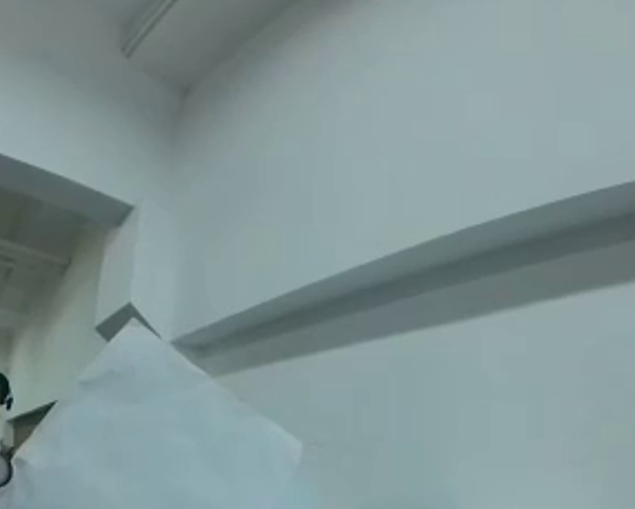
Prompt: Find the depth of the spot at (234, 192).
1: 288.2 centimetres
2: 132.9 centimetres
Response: 2

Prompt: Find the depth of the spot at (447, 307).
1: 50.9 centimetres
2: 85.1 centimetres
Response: 2

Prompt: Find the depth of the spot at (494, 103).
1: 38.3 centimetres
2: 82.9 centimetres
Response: 2

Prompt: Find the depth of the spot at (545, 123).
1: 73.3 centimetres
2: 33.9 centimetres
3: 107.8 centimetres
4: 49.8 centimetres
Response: 1

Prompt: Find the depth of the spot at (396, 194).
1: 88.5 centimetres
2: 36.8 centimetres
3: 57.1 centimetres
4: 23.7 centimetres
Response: 1

